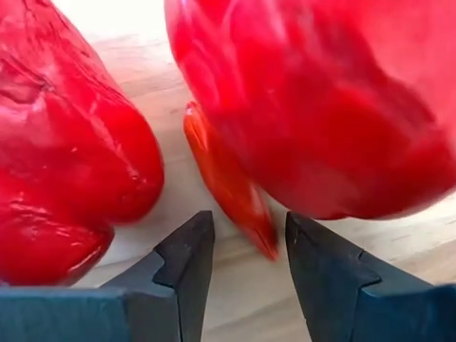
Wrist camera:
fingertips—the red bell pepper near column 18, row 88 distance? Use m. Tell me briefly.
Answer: Looks like 0.079 m.
